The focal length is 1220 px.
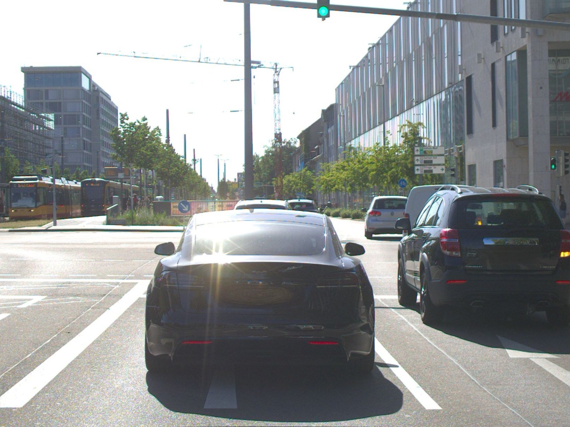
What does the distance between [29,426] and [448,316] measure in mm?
7436

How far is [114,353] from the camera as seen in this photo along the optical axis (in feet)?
39.6

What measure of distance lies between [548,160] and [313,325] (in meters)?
52.4

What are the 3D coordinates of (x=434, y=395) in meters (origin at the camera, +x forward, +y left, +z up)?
(9.78, -1.20, -1.45)

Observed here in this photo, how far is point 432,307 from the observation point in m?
15.0

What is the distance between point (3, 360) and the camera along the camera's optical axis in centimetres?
1145

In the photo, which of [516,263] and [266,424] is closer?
[266,424]

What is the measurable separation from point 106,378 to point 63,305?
7.03 m

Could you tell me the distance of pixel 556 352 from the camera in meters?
12.6

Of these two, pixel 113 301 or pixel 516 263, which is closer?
pixel 516 263

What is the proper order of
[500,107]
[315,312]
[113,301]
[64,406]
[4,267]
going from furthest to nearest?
[500,107], [4,267], [113,301], [315,312], [64,406]

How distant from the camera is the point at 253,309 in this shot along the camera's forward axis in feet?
30.8

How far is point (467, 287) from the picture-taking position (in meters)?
14.1

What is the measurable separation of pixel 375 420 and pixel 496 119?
6423 cm

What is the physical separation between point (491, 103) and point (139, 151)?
2128 cm

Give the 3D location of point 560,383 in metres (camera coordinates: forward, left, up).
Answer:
(10.53, -2.37, -1.45)

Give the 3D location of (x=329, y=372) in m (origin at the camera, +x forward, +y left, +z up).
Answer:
(9.84, -0.36, -1.27)

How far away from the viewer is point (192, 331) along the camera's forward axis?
9.46m

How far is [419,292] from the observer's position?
686 inches

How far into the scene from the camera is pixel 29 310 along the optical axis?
644 inches

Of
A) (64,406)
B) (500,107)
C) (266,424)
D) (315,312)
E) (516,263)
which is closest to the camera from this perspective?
(266,424)

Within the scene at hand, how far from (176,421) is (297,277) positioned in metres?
1.61
